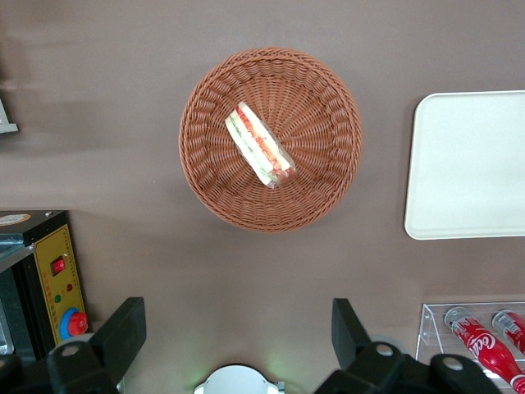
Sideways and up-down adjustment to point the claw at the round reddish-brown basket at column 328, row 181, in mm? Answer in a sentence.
Aligning the claw with the round reddish-brown basket at column 328, row 181 in the tool frame takes 124 mm right and 21 mm up.
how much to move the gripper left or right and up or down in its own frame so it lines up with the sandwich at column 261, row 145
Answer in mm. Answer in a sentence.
In the end effector's frame, pointing the fingers straight at the sandwich at column 261, row 145 calls for a shift of 9 mm right and 82 mm up.
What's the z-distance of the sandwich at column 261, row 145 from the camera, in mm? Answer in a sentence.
The photo places the sandwich at column 261, row 145 at a depth of 465 mm.
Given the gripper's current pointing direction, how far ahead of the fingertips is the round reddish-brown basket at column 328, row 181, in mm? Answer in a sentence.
Along the gripper's pointing direction, the round reddish-brown basket at column 328, row 181 lies ahead of the fingertips by 394 mm.
